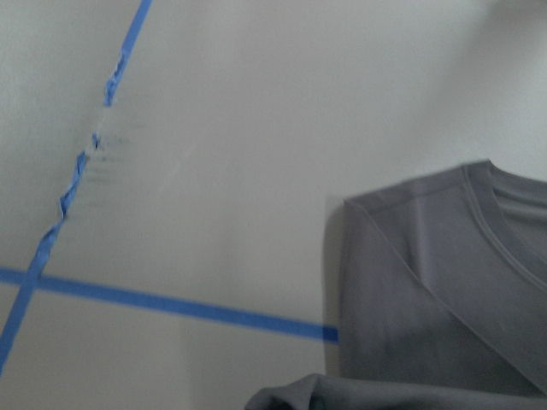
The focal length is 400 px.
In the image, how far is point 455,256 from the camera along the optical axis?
0.296m

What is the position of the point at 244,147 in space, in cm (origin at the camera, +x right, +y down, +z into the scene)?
(-2.4, -4.8, 31.9)

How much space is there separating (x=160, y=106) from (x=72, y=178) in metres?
0.089

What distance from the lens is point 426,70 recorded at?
367 millimetres

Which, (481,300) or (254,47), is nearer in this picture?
(481,300)

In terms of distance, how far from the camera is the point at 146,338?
0.839ft

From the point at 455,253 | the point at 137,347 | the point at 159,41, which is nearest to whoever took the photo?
the point at 137,347

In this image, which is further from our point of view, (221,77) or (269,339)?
(221,77)

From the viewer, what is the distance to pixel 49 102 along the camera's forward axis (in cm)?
32.0

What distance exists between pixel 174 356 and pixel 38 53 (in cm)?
27.9

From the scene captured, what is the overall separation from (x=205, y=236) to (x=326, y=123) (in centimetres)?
14.0

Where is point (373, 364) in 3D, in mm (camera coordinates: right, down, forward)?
(65, 103, 260)

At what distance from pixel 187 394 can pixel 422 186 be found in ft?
0.750

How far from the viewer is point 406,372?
260mm

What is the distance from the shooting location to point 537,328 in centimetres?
28.0

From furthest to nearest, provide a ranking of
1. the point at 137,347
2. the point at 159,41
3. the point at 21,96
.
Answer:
the point at 159,41, the point at 21,96, the point at 137,347

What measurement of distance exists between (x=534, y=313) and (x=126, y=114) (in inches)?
13.52

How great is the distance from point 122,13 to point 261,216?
0.237 metres

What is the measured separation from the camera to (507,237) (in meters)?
0.305

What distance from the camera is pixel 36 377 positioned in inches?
9.51

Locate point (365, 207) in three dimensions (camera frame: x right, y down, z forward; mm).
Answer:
(70, 1, 306)

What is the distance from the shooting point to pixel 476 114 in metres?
0.352

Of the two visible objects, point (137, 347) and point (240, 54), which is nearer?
point (137, 347)
